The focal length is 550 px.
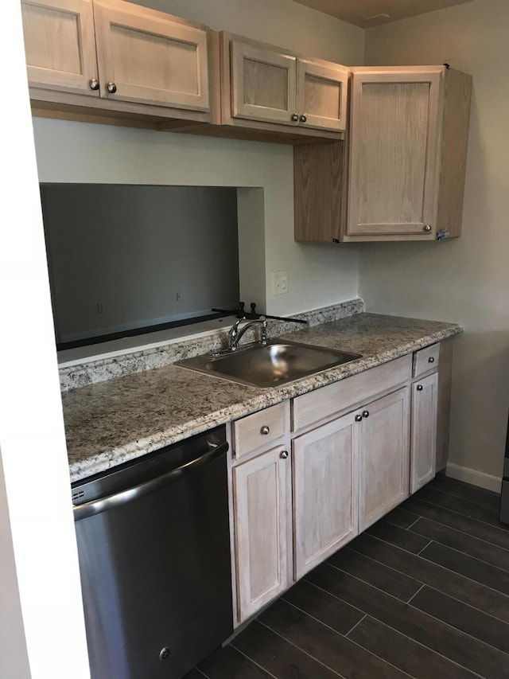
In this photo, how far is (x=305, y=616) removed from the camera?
2080mm

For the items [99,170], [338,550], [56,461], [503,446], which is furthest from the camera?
[503,446]

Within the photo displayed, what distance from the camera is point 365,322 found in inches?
118

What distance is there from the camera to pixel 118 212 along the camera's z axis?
184 inches

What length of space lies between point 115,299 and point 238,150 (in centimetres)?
249

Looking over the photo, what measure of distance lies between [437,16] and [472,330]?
1.58m

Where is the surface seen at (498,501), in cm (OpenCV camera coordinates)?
(126, 84, 284)

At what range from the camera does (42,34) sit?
147 cm

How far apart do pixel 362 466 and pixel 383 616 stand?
1.88 feet

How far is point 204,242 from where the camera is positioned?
4.85 meters

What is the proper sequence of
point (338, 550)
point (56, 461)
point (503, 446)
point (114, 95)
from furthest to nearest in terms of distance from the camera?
point (503, 446), point (338, 550), point (114, 95), point (56, 461)

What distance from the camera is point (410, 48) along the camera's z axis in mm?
2844

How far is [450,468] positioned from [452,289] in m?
1.01

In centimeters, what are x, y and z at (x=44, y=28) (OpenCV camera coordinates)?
(-56, -83, 148)

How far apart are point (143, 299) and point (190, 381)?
290cm

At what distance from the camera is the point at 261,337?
257cm

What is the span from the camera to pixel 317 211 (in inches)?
106

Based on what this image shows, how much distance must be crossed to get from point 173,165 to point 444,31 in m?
1.60

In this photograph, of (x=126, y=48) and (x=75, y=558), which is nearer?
(x=75, y=558)

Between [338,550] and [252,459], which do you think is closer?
[252,459]

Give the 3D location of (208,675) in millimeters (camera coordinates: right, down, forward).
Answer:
(-152, 1115, 1830)

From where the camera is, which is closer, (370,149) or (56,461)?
(56,461)

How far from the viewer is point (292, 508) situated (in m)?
2.03
